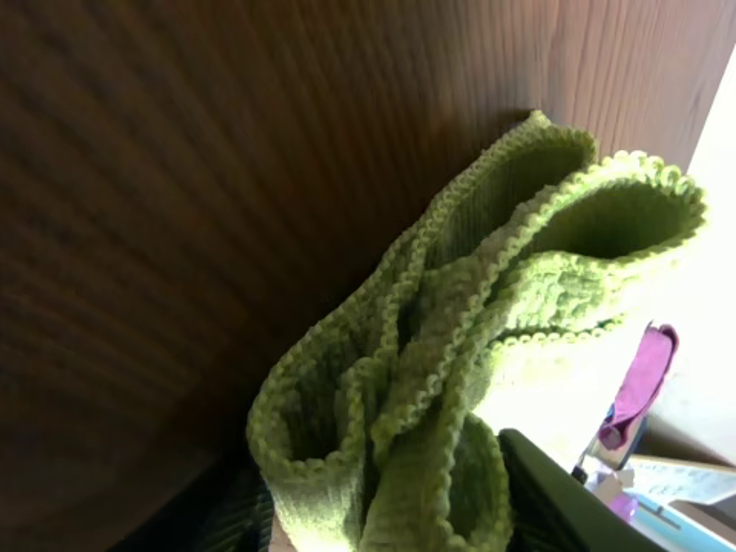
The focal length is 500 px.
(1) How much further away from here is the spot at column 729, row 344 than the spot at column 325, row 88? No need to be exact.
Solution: 0.82 meters.
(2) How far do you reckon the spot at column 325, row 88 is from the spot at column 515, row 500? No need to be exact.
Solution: The distance is about 0.06 meters.
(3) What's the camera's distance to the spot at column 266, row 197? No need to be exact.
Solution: The spot at column 266, row 197 sits about 0.07 meters away.
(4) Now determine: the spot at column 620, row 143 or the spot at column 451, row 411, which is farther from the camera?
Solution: The spot at column 620, row 143, by depth.
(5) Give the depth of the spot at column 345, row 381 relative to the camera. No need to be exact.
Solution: 0.08 meters.
